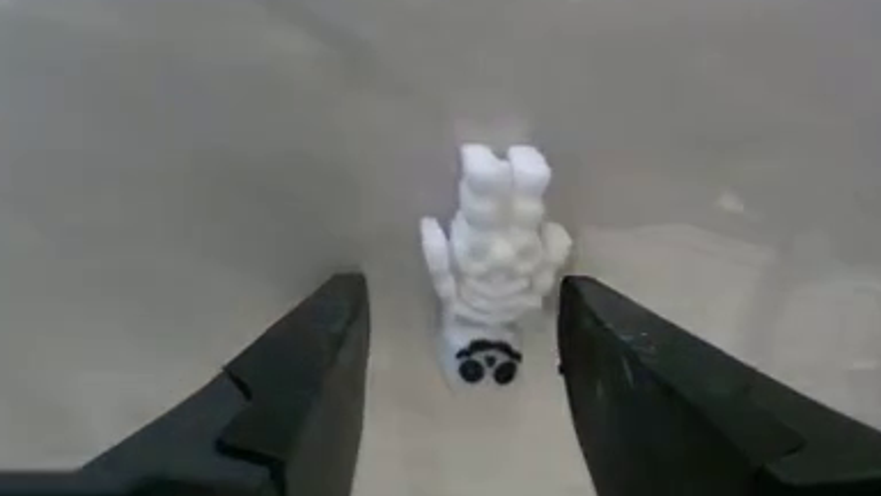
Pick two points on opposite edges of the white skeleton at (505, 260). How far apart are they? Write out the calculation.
True span: about 1.8 cm
Edges: (430, 274), (570, 248)
Span in the image = sqrt((570 - 430)^2 + (274 - 248)^2) = 142 px
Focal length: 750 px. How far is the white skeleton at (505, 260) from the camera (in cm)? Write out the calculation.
Distance from the camera = focal length * true span / span in the image = 750 * 1.8 / 142 = 9.5 cm
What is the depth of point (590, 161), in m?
0.090
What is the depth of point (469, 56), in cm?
8.2
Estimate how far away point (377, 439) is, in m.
0.103
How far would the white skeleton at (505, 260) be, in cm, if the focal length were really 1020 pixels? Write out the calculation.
Distance from the camera = focal length * true span / span in the image = 1020 * 1.8 / 142 = 12.9 cm
